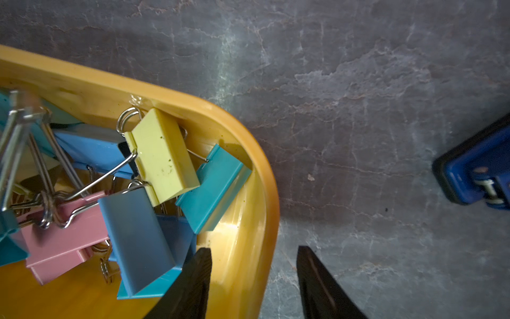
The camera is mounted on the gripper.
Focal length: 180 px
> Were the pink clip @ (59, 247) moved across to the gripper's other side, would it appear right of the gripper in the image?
yes
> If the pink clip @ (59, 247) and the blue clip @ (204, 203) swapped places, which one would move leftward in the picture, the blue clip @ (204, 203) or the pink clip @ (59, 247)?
the blue clip
